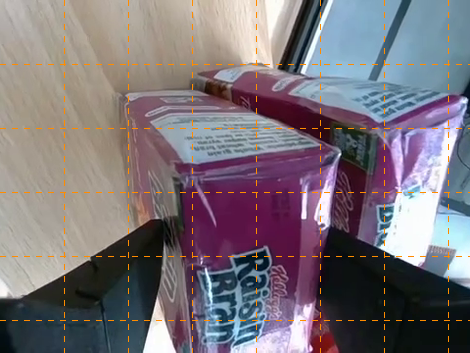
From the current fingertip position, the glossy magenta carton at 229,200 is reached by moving 6 millimetres to the left, 25 millimetres up and 30 millimetres back.
